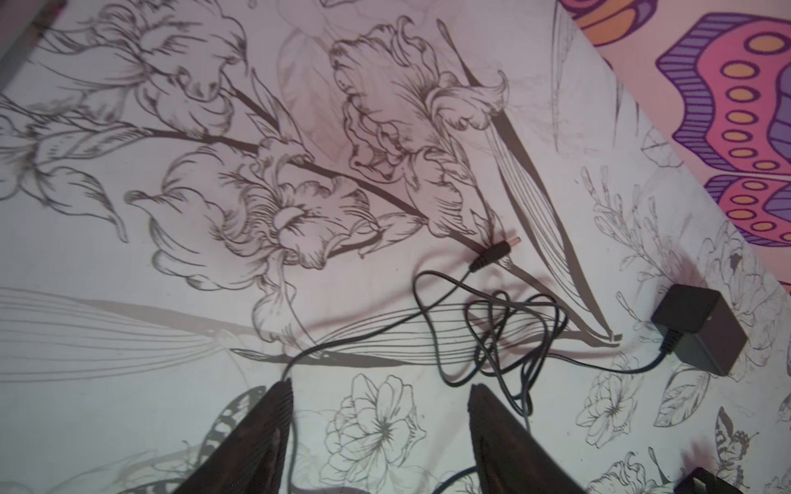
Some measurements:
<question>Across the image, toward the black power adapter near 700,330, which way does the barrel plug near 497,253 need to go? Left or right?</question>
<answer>right</answer>
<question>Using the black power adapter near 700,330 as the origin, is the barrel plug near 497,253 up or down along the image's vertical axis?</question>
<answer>up</answer>
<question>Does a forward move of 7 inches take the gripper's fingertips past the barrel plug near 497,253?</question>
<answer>yes</answer>
